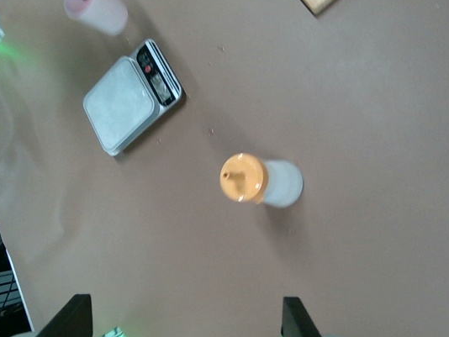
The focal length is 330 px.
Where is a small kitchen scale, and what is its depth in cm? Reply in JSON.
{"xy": [137, 91], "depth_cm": 60.5}
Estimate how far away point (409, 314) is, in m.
0.422
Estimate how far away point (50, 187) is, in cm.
76.7
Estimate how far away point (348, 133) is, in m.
0.466
